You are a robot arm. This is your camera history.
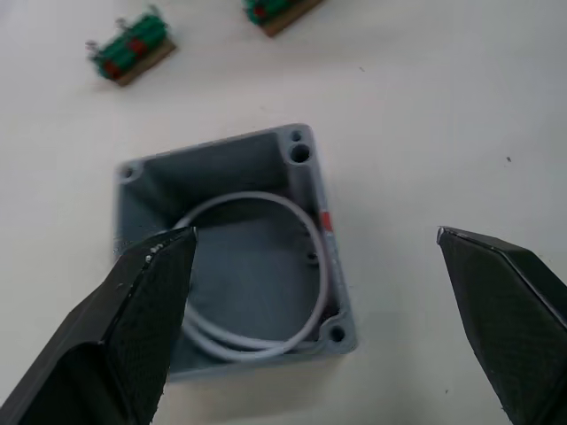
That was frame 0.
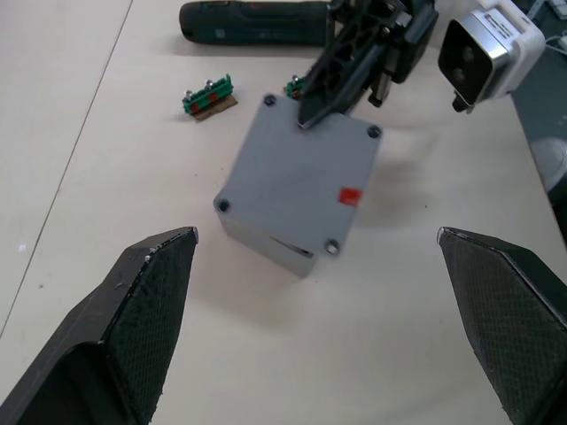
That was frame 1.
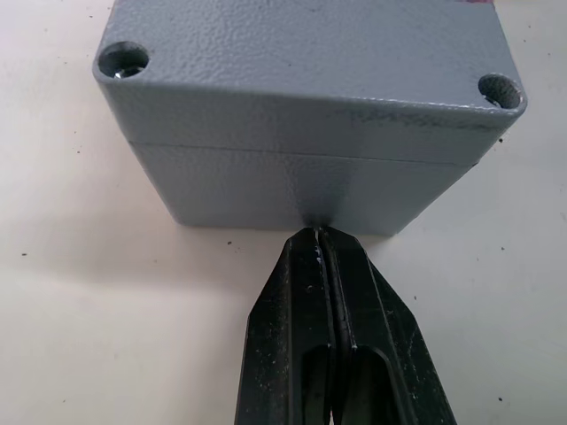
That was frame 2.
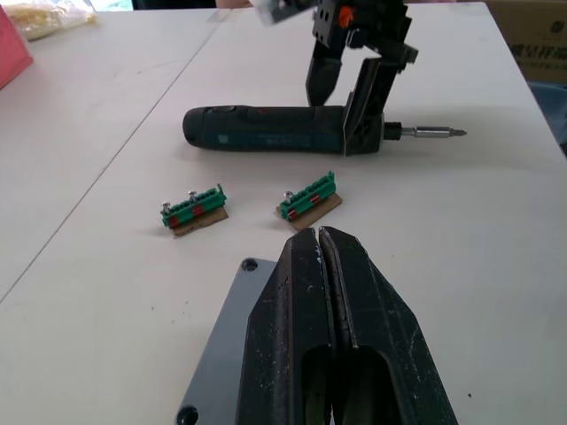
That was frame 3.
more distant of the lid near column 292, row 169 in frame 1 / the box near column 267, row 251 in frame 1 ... The box.
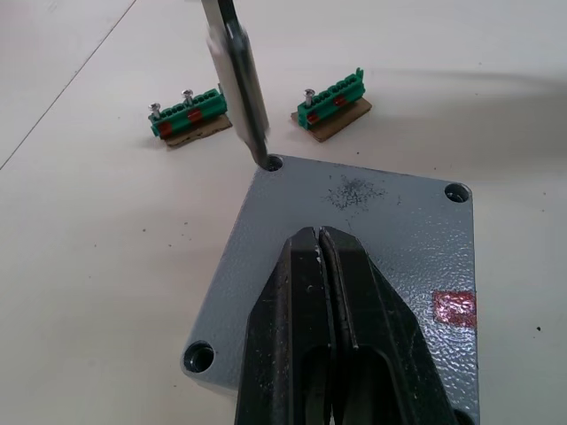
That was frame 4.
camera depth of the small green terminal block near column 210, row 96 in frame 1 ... 0.303 m.
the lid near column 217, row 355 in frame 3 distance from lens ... 0.141 m.
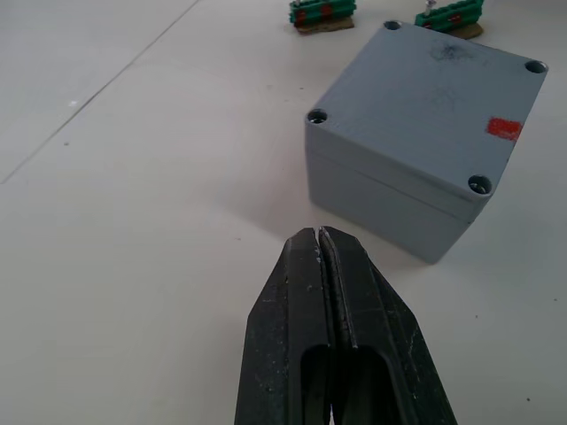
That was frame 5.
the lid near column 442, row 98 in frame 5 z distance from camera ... 0.136 m.
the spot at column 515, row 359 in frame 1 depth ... 0.068 m.
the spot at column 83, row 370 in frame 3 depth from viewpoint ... 0.199 m.
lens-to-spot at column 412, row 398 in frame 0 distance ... 0.100 m.
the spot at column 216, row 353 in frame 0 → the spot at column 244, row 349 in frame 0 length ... 0.010 m.
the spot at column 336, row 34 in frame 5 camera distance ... 0.256 m.
